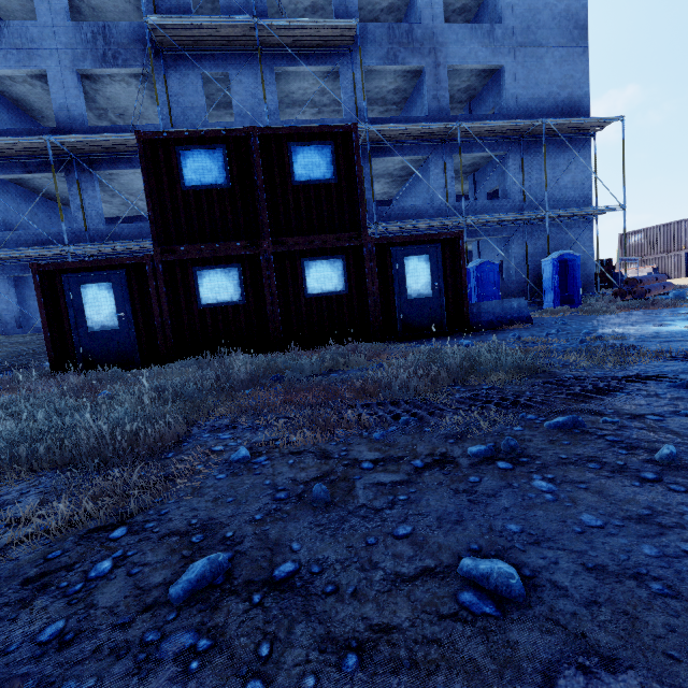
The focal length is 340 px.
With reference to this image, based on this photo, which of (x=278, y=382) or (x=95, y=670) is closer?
(x=95, y=670)

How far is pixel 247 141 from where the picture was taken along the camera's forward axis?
783 centimetres

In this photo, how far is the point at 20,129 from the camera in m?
14.0

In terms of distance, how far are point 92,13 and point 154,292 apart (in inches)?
743

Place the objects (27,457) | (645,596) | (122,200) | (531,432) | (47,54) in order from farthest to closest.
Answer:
(122,200) > (47,54) > (27,457) > (531,432) > (645,596)

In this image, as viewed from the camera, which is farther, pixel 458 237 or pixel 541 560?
pixel 458 237

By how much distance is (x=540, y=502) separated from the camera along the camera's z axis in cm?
161

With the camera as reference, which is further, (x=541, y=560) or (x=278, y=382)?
(x=278, y=382)

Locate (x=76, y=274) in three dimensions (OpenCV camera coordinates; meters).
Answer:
(-5.85, -1.52, 7.54)

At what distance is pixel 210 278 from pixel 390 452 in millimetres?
6933

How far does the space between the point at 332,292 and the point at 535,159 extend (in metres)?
15.4

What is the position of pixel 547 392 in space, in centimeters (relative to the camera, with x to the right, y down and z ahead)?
(193, 46, 326)

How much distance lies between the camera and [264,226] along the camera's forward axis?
794 cm

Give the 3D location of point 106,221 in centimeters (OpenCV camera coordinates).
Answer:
(-1506, -775, 2186)

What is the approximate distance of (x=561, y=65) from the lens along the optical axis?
16.9 metres

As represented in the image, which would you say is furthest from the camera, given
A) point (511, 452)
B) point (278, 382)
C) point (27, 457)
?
point (278, 382)

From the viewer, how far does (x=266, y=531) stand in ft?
5.28

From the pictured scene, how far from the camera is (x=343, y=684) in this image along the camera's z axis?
92 centimetres

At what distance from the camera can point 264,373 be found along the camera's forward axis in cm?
571

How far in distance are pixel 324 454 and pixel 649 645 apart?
5.77 feet

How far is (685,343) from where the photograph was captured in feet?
16.0

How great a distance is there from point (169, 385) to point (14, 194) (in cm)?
1846

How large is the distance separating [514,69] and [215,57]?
13867 millimetres
